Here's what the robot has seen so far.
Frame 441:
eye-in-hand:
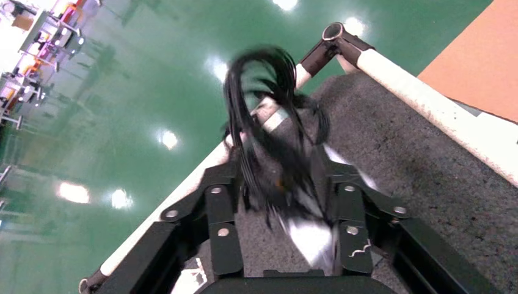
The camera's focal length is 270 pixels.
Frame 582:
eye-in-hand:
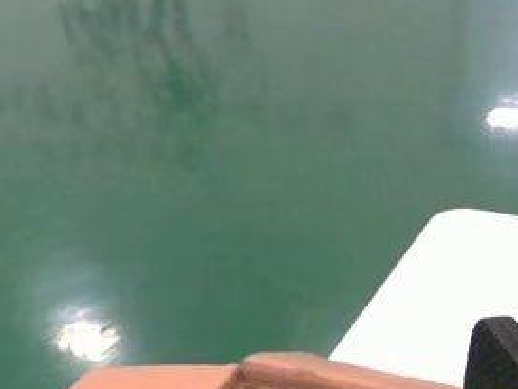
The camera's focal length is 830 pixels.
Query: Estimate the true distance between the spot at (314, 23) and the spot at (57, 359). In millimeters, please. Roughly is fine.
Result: 2643 mm
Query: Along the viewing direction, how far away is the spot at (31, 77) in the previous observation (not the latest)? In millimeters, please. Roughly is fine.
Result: 4719 mm
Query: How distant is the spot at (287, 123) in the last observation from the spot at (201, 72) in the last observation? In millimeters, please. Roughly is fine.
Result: 675 mm
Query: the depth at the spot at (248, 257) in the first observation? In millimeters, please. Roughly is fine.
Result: 417 mm
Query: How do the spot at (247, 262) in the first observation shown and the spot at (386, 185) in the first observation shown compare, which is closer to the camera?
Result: The spot at (386, 185) in the first observation shown
